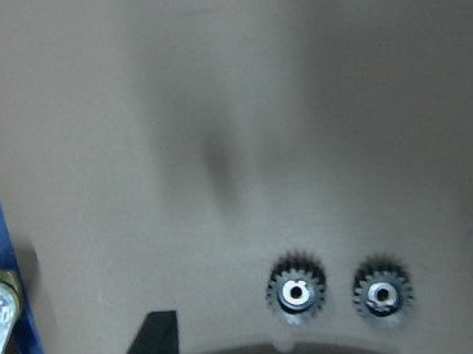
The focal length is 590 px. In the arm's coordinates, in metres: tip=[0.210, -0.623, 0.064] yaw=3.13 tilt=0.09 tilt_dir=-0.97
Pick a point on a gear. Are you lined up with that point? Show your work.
Gear: at (295, 294)
Going straight down, the gripper lands at: (337, 261)
Offset right in the image ≈ -0.017 m
Offset up in the image ≈ -0.013 m
Image right, in the arm's axes = (cos(yaw), sin(yaw)) = (cos(3.13), sin(3.13)) = (-1.000, 0.012)
Image up, in the arm's axes = (-sin(yaw), cos(yaw)) = (-0.012, -1.000)
Move = offset right × image right + offset up × image up = -0.017 × (-1.000, 0.012) + (-0.013) × (-0.012, -1.000) = (0.017, 0.013) m
Goal = tip + move = (0.210, -0.623) + (0.017, 0.013) = (0.227, -0.610) m
Distance to move = √(0.017² + 0.013²) = 0.021 m
Lined up (within 0.02 m)? 0.021 ≥ 0.02, so no
